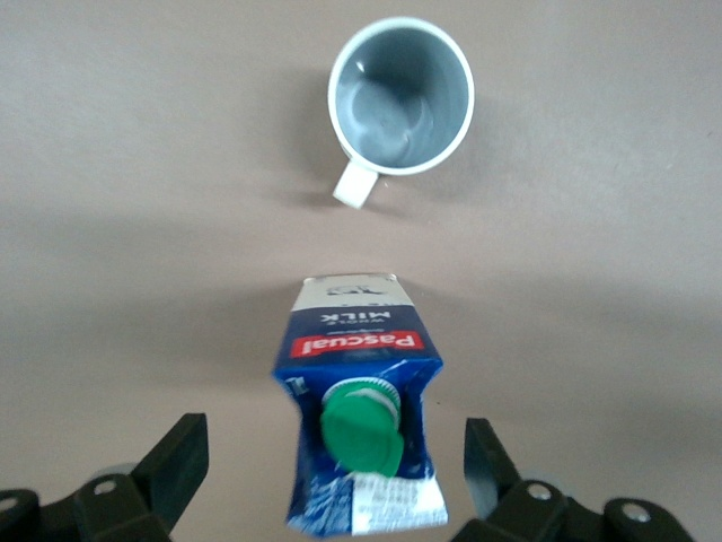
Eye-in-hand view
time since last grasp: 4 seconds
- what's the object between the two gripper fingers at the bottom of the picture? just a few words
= a milk carton
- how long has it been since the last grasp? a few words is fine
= 4 seconds
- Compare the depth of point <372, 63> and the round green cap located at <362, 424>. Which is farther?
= point <372, 63>
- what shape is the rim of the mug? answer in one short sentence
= the rim of the mug is round.
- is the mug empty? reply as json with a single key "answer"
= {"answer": "yes"}
